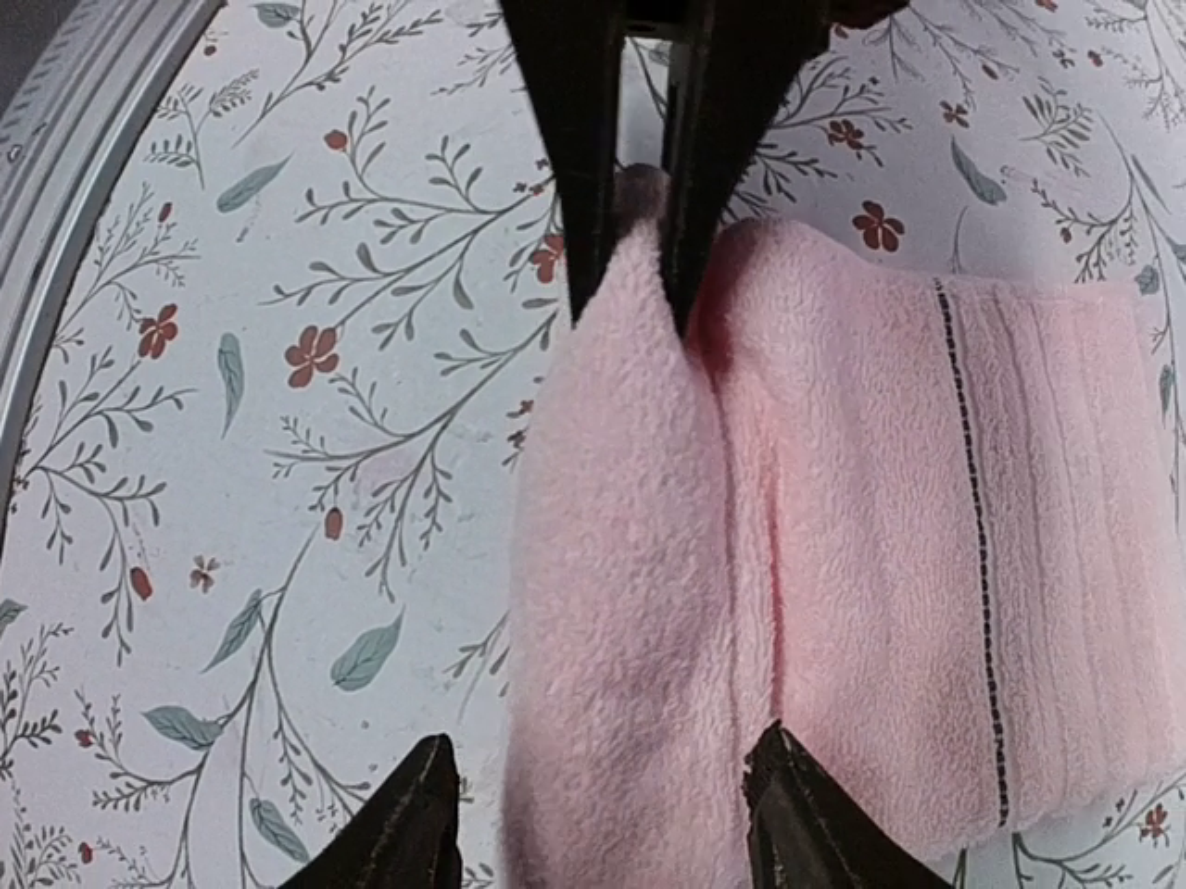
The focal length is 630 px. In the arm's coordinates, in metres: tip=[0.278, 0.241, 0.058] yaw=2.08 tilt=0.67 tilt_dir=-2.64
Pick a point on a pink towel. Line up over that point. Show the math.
Pink towel: at (866, 513)
Going straight down, the gripper lands at: (604, 751)
Offset right in the image ~ 0.059 m
Offset up in the image ~ 0.042 m
Image right, in the arm's axes = (cos(yaw), sin(yaw)) = (cos(2.08), sin(2.08)) = (-0.487, 0.873)
Image up, in the arm's axes = (-sin(yaw), cos(yaw)) = (-0.873, -0.487)
Move = offset right * image right + offset up * image up = 0.059 * (-0.487, 0.873) + 0.042 * (-0.873, -0.487) = (-0.065, 0.031) m
New position = tip + move = (0.278, 0.241) + (-0.065, 0.031) = (0.213, 0.272) m
Length of the move = sqrt((-0.065)**2 + 0.031**2) = 0.072 m
Lined up to begin with (within 0.02 m)? 0.072 >= 0.02, so no
